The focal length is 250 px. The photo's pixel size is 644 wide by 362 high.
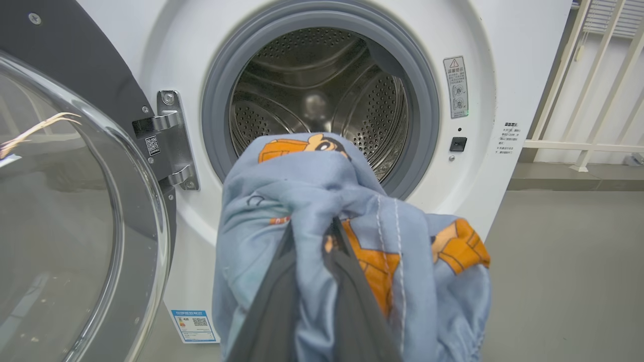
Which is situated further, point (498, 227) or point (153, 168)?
point (498, 227)

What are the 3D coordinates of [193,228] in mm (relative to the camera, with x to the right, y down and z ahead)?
(-195, 83, 378)

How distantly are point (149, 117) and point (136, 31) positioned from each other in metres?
0.09

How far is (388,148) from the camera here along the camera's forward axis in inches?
17.47

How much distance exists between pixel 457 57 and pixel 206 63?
315 millimetres

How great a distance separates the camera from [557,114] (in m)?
1.19

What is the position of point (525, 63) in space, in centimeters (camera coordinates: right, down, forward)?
(26.0, -14.2, 30.5)

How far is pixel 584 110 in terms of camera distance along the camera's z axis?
1.15 meters

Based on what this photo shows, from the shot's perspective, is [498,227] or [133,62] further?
[498,227]

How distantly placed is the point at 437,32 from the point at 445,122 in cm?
11.8

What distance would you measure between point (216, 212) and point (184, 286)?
0.16m

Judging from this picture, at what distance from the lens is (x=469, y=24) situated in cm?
28.8

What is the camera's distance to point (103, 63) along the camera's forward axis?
21.5 cm

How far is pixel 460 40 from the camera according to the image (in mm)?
302

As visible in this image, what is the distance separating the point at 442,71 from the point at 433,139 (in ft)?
0.30

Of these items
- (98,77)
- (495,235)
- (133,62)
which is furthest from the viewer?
(495,235)

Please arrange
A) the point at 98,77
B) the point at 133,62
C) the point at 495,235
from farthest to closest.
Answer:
the point at 495,235 → the point at 133,62 → the point at 98,77

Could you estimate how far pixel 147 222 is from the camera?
216 mm

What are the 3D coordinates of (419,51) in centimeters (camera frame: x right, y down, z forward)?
(12.4, -15.5, 30.9)

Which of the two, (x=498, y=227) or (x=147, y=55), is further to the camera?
(x=498, y=227)

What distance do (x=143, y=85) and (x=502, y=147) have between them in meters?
0.49

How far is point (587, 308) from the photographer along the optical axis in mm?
616

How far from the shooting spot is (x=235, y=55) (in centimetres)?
29.4
